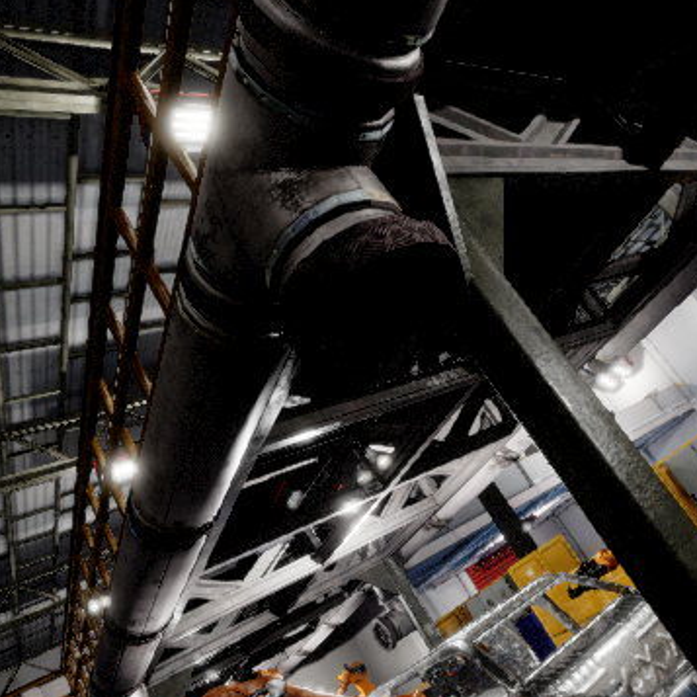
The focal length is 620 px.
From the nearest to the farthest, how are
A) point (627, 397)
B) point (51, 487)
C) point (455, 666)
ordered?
point (455, 666) → point (51, 487) → point (627, 397)

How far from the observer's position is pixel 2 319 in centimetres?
1042

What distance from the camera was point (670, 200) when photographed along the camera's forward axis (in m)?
11.4

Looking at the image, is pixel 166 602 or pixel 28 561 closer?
pixel 166 602

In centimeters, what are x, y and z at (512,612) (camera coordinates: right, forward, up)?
(139, 497, -224)

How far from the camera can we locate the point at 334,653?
18.4m

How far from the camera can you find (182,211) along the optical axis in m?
10.3

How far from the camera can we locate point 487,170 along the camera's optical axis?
2657 millimetres

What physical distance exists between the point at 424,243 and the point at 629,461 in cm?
89

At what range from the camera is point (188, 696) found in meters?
11.7

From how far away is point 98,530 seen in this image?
7424mm

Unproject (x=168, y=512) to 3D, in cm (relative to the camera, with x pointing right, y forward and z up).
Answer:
(-95, 360, -92)

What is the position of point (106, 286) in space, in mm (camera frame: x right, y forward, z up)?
(-1777, 5209, 445)

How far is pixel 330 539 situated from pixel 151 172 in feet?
16.1

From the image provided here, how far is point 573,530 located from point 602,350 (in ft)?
104

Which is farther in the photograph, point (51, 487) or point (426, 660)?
point (51, 487)

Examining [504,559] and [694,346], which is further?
[504,559]

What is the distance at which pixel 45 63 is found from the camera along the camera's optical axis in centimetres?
710

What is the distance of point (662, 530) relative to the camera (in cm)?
163

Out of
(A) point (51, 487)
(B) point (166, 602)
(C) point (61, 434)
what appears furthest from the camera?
(A) point (51, 487)

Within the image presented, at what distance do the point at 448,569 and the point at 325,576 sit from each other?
1770 centimetres

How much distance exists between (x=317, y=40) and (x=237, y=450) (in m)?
2.09

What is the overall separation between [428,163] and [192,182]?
1812 millimetres
